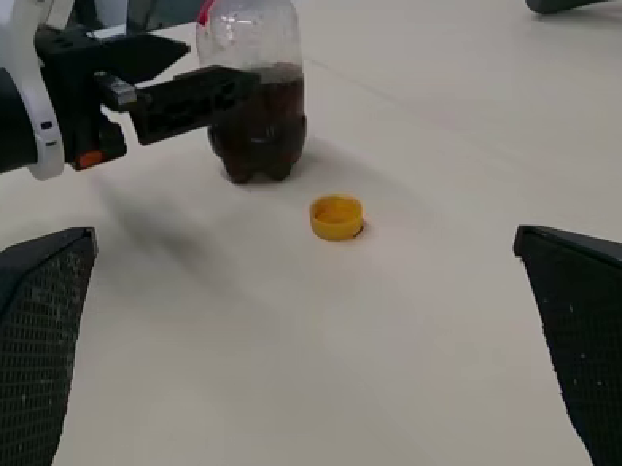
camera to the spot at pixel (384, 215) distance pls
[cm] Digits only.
38.0
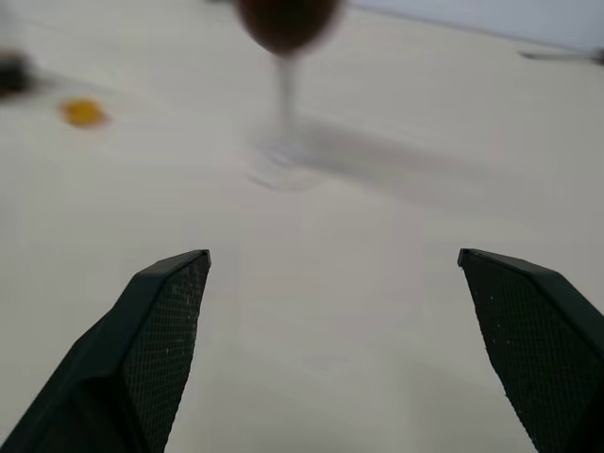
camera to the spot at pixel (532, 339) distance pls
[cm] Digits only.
7.4
